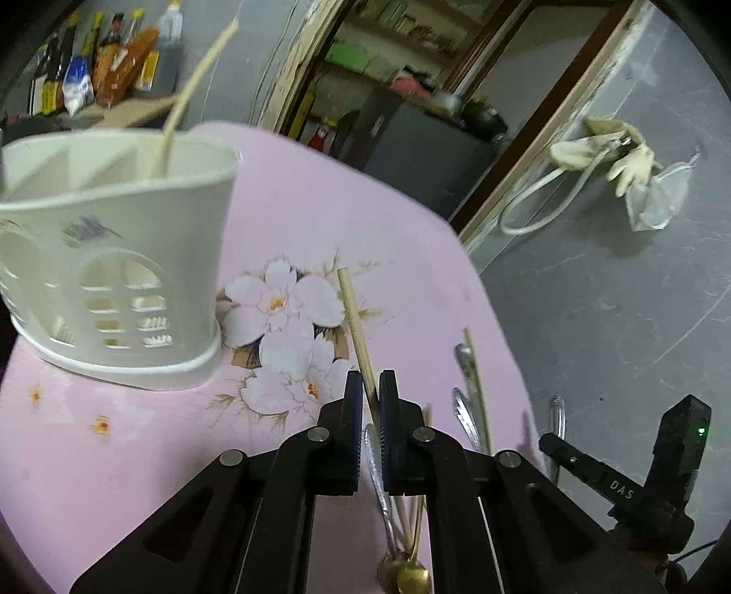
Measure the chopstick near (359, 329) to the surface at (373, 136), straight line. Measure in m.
1.096 m

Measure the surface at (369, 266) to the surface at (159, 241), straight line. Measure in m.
0.230 m

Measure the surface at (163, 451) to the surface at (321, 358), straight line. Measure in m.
0.130 m

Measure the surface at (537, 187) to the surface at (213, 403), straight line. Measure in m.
0.787 m

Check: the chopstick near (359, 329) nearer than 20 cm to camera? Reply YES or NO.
YES

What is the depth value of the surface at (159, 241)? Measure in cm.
7.5 cm

